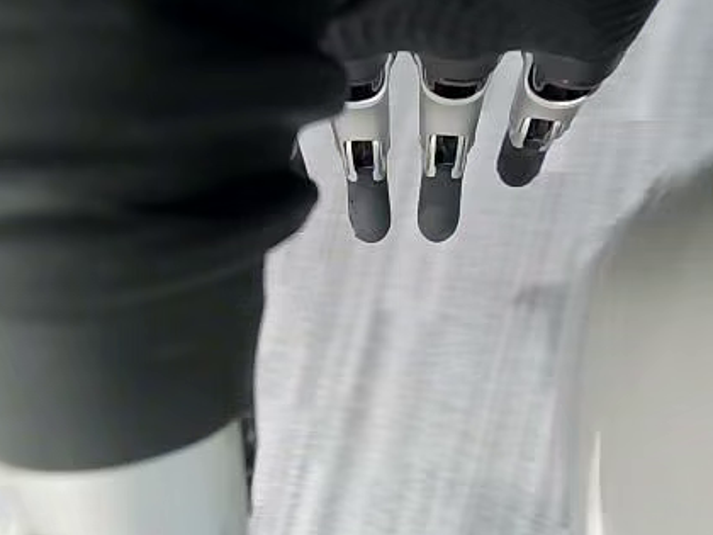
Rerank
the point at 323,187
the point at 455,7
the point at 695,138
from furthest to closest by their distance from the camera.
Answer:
the point at 323,187 > the point at 695,138 > the point at 455,7

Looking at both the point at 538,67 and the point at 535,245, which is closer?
the point at 538,67

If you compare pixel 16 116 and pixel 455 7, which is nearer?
pixel 16 116

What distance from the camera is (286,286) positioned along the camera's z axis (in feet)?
2.530

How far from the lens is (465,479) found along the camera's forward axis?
588mm

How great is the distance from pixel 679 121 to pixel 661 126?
0.71 inches

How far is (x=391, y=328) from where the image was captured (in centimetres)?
66.5

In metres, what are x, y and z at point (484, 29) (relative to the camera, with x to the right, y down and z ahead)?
(0.021, -0.038, 0.080)

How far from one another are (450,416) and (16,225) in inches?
23.78

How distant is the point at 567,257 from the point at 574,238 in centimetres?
2.2

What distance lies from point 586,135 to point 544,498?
1.323ft

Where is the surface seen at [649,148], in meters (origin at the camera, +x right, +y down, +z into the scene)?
(0.311, -0.127, 0.516)

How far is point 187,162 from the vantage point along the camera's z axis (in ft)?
0.169

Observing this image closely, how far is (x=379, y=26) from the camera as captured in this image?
0.076 m

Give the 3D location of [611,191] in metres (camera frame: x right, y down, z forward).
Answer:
(0.278, -0.084, 0.533)

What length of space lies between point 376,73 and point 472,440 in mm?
556

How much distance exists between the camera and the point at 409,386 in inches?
25.21

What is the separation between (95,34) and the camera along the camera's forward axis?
4.5cm

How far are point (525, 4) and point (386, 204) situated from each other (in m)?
0.096

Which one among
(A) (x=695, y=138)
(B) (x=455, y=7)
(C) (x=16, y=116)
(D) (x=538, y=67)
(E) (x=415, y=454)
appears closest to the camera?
(C) (x=16, y=116)

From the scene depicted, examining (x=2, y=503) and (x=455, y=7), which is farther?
(x=2, y=503)

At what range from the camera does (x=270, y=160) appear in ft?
0.190

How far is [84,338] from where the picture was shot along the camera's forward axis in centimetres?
5.1
